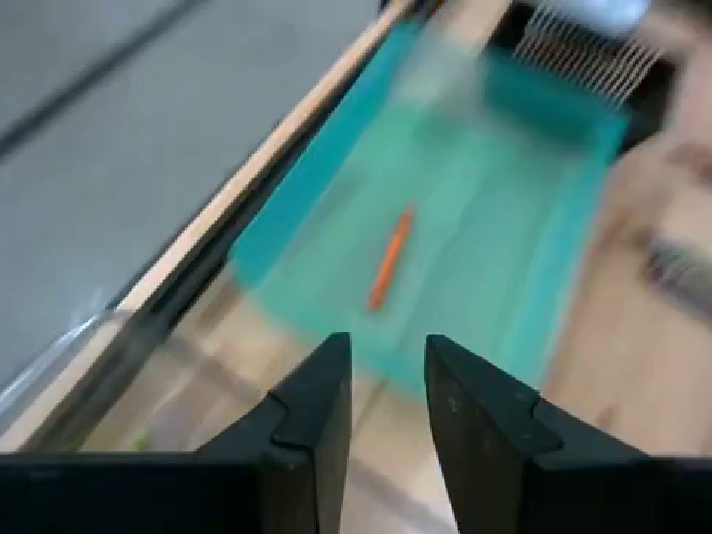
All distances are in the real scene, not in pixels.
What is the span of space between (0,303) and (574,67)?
1.313m

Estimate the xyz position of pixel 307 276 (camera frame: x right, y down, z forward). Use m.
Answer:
(-0.035, 0.007, 0.342)

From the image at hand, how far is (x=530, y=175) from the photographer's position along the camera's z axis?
40.5 centimetres

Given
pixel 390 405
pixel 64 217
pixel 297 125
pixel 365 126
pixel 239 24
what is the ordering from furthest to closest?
pixel 239 24 > pixel 64 217 > pixel 365 126 > pixel 297 125 > pixel 390 405

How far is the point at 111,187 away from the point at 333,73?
113.2 centimetres

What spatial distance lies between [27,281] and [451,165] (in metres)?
1.205

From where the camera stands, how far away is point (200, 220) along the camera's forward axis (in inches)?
13.19

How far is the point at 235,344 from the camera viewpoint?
31.7 cm

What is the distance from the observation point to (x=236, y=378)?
0.307 meters

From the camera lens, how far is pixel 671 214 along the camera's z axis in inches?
15.82

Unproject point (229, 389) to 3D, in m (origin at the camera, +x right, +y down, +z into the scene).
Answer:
(-0.081, 0.078, 0.303)

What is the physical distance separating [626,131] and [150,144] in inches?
52.95

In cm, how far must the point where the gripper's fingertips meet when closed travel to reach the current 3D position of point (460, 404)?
2.9

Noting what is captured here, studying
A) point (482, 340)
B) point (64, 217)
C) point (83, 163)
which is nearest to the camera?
point (482, 340)

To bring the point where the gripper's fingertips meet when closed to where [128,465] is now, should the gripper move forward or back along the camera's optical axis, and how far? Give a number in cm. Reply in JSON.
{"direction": "back", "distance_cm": 7.6}

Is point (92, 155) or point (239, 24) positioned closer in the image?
point (92, 155)

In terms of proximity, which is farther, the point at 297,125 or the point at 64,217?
the point at 64,217

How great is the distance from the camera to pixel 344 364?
0.088 metres

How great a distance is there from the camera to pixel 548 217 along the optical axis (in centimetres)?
38.8

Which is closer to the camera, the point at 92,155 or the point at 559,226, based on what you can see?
the point at 559,226

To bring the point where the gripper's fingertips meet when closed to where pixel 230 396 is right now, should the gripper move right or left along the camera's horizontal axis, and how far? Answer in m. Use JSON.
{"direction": "left", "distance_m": 0.087}

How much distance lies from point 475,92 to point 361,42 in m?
0.118

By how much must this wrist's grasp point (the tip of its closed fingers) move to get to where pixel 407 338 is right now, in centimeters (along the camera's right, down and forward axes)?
(2.7, 2.9, 22.0)

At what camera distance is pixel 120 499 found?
0.035 metres

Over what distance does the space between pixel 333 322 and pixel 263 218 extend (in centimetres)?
8.6

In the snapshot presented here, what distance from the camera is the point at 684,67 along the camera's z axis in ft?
1.596

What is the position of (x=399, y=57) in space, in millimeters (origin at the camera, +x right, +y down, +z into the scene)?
(36, -173, 398)
